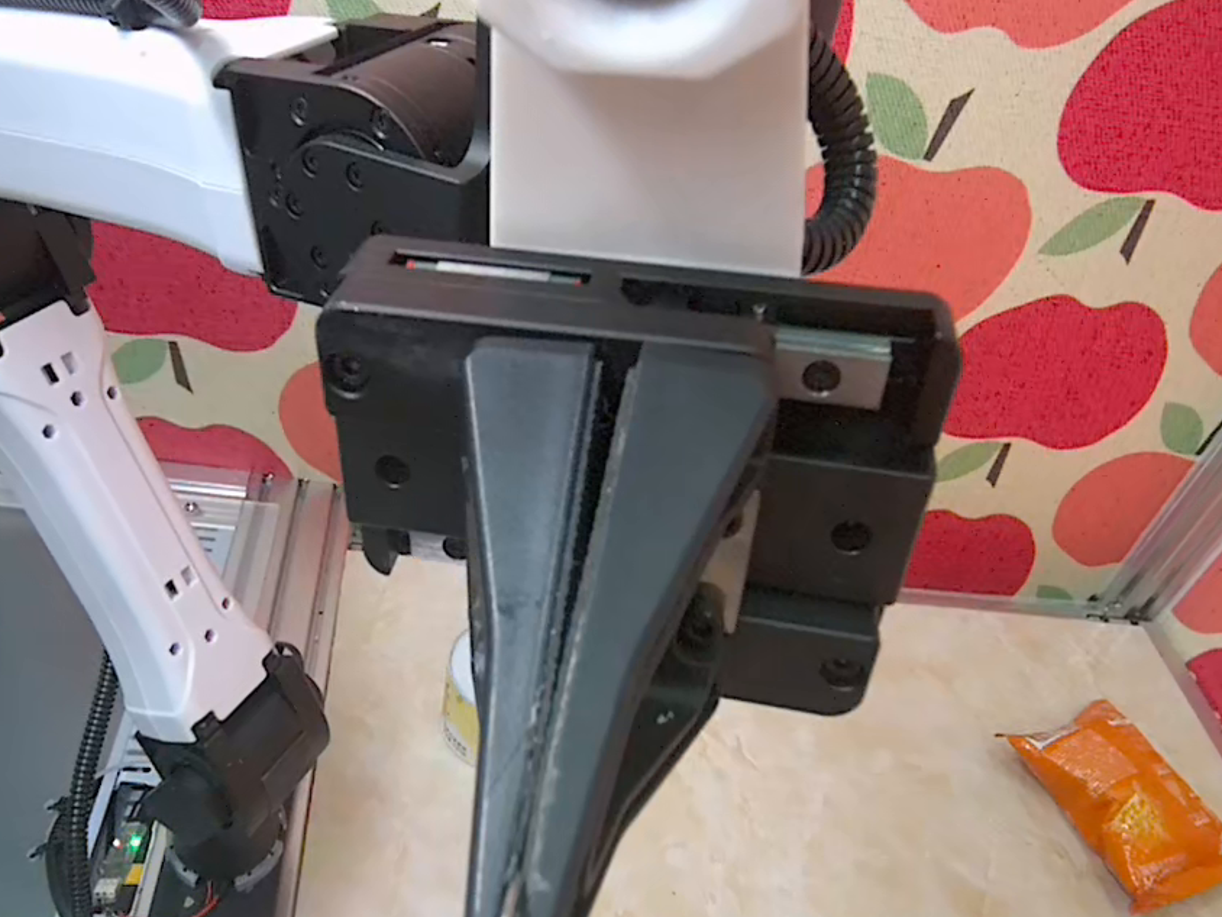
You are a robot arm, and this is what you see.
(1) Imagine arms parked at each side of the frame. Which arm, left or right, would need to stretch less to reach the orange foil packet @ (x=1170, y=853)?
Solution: Right.
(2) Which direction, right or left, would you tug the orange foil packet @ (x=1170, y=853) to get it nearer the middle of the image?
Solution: Left.
